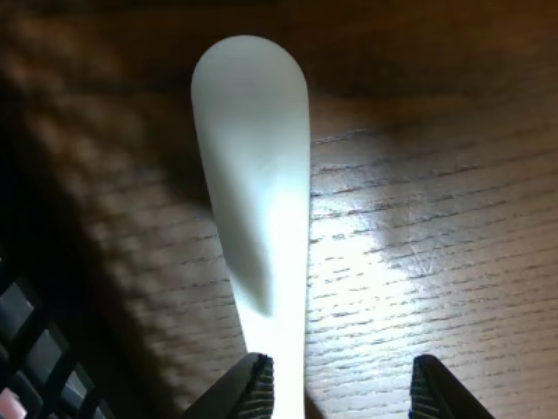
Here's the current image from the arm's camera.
How far up or down in the gripper frame must the TCP shift to be aligned with the white spoon? No need to be exact.
59 mm up.
To grab the white spoon, do I steer left or right?
Left.
Given the gripper's current pointing direction, how far ahead of the fingertips is the white spoon? No need to be exact.
Around 21 mm.
